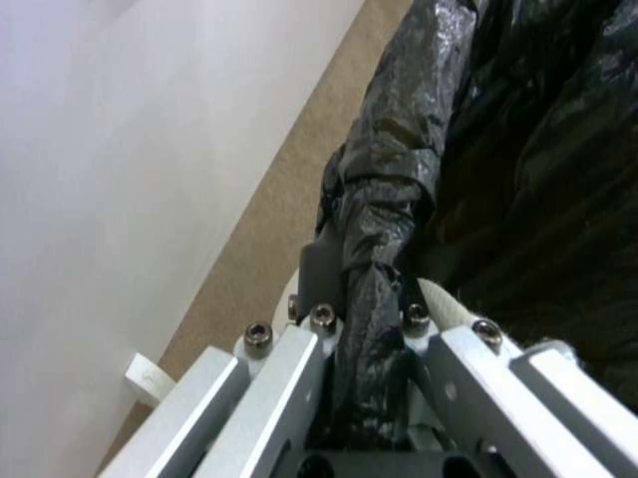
### Along the viewing direction, how far away is pixel (373, 28) in centimeters? Format: JSON
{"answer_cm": 100.1}

### distance camera pixel (289, 418)
Use centimeters. Format: JSON
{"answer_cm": 7.3}

### How far away does pixel (201, 147) sit from the point where this was shot in centimeters? Format: JSON
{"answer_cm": 34.6}

### Range to pixel (66, 419) in centimeters? Format: JSON
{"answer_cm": 28.6}

### Tell me how far into the scene pixel (208, 31) sits, measured from the camera. Use centimeters. Format: JSON
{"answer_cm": 28.1}

### Which is the more faraway one, pixel (216, 372) or pixel (297, 232)? Format: JSON
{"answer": "pixel (297, 232)"}

### how far pixel (201, 147) from pixel (373, 28)
Use centimeters. Format: JSON
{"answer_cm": 82.7}

### How far would I have to move to get from pixel (208, 31) to pixel (289, 418) in a straight line in centimeters? Format: JSON
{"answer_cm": 28.0}

